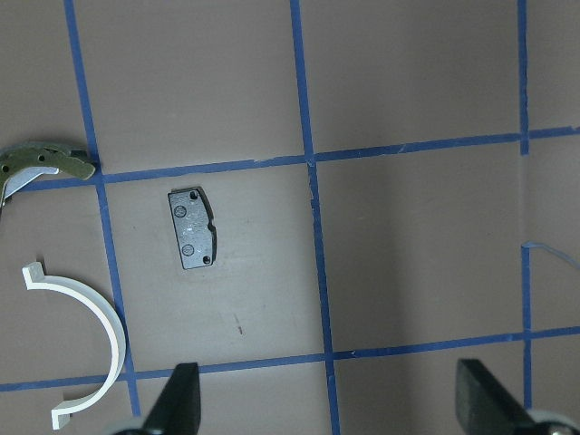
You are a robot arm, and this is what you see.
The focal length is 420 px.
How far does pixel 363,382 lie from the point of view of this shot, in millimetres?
511 mm
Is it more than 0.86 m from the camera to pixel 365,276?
nope
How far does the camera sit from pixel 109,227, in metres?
0.478 m
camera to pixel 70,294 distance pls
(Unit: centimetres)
47.0 cm
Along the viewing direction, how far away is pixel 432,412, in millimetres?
518 mm
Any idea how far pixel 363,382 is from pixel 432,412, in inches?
3.8 in
